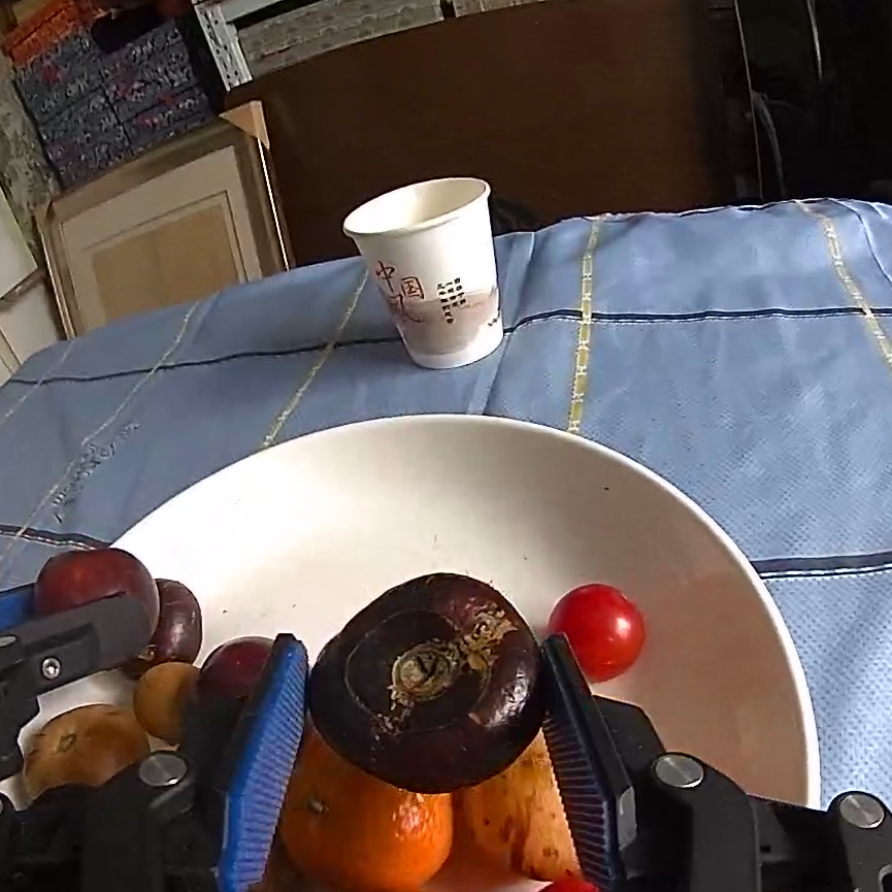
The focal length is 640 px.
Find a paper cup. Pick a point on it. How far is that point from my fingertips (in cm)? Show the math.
Where the fingertips would meet: pixel (430, 664), depth ~ 12.9 cm
Paper cup: pixel (422, 240), depth ~ 27.2 cm
Forward = object depth - fingertip depth = 27.2 - 12.9 = 14.3 cm
Right of the fingertips ~ -0.2 cm
Down from the fingertips ~ -14.9 cm
Straight-line distance = sqrt(forward**2 + right**2 + down**2) = sqrt(14.3**2 + (-0.2)**2 + (-14.9)**2) = 20.7 cm
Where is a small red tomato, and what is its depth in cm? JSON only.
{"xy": [600, 622], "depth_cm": 16.1}
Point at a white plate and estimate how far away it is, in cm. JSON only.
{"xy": [291, 537], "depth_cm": 24.2}
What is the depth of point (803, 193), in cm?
81.6
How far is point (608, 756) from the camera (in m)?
0.08
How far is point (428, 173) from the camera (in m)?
1.05
